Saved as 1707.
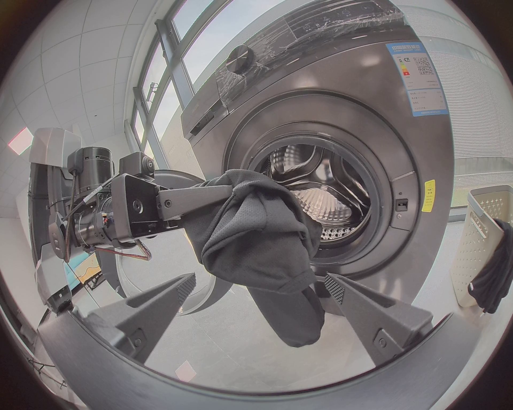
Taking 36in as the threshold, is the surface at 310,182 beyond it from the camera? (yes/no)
no
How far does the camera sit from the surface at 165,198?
4.5in
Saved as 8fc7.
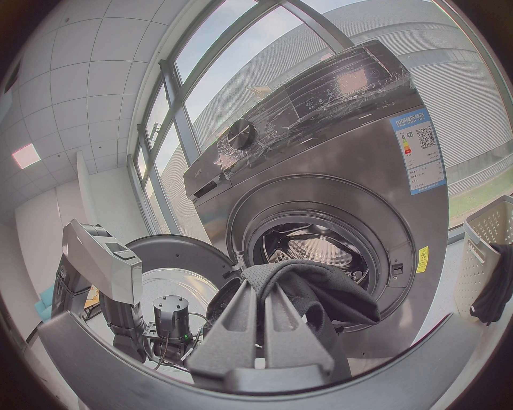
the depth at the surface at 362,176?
6.7in
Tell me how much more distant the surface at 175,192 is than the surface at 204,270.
63.4in
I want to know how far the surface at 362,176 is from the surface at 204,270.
15.9in
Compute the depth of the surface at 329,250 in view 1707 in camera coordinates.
13.4in
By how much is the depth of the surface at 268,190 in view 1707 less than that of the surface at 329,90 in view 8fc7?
1.1in
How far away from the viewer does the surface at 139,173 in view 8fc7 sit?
111.3in
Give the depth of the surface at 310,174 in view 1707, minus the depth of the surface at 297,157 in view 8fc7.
12.4in
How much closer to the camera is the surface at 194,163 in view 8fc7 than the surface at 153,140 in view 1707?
66.2in
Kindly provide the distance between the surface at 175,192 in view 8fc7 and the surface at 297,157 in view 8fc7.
86.0in
